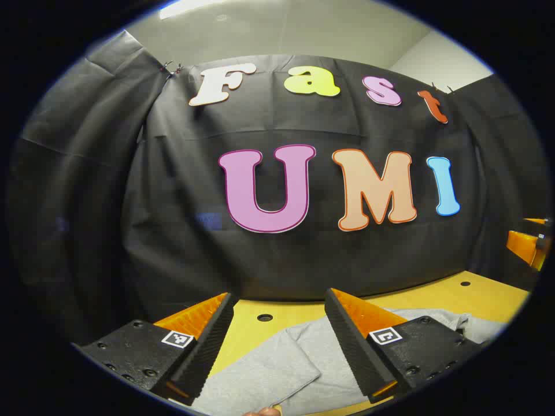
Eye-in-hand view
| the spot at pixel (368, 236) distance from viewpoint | 58.8 centimeters |
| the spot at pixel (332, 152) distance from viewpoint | 59.8 centimeters |
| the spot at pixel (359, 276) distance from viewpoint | 58.5 centimeters |
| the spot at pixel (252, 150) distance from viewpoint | 60.3 centimeters |
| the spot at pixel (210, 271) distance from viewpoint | 60.9 centimeters |
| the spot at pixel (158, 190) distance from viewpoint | 58.5 centimeters |
